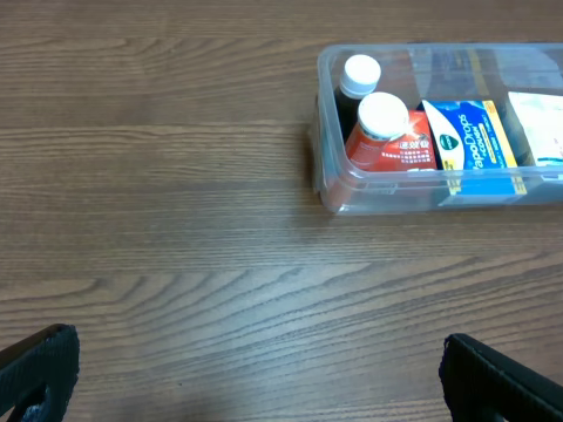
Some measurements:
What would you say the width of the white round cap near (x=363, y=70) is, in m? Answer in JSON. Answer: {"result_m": 0.027}
